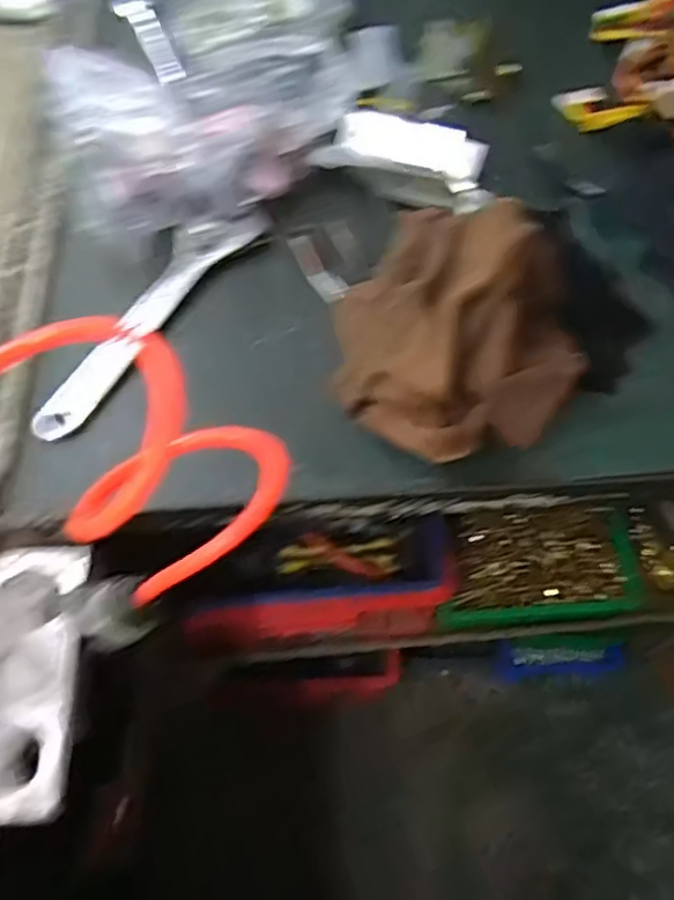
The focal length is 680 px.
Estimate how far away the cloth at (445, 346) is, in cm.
49.6
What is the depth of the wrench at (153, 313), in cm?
51.3
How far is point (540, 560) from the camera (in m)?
0.811
